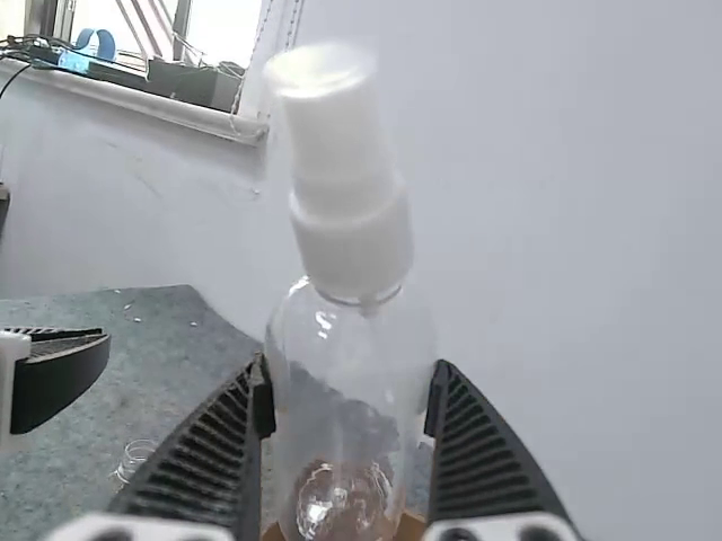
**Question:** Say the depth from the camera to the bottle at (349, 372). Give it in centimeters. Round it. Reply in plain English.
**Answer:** Looking through the camera, the bottle at (349, 372) is about 12 cm away.

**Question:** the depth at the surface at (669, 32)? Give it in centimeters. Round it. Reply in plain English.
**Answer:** Along the camera's viewing axis, the surface at (669, 32) is 43 cm out.

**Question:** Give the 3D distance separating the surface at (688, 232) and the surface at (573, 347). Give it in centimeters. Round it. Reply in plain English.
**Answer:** The distance of the surface at (688, 232) from the surface at (573, 347) is about 15 cm.

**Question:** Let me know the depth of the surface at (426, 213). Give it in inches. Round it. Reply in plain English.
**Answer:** The camera is separated from the surface at (426, 213) by 23 in.

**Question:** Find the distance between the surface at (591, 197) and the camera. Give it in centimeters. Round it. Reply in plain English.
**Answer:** From where the picture was taken, the surface at (591, 197) is about 48 cm away.

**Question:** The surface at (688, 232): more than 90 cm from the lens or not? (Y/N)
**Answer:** N

